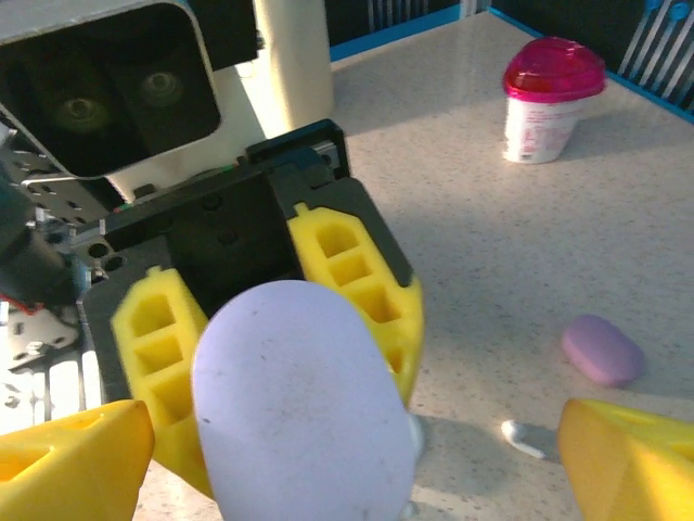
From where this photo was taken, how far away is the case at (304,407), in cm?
Its depth is about 8.4 centimeters.

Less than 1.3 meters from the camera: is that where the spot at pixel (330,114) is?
yes

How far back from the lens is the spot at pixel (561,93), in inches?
Close to 16.1 inches.

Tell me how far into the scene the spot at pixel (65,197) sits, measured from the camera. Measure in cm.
I'd estimate 22.1 centimeters.

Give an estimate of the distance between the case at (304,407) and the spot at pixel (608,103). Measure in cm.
About 63.0 centimeters apart.

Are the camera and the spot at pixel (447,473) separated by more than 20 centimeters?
yes

